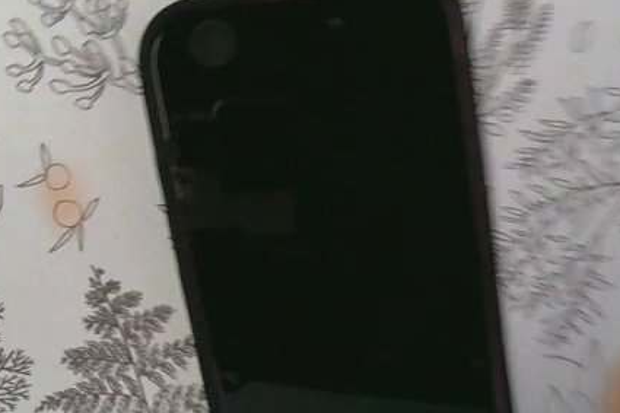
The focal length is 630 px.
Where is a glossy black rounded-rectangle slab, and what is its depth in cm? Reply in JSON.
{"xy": [337, 266], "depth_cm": 16.0}
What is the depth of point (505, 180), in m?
0.163
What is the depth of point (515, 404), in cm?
17.4
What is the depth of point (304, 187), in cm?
15.5
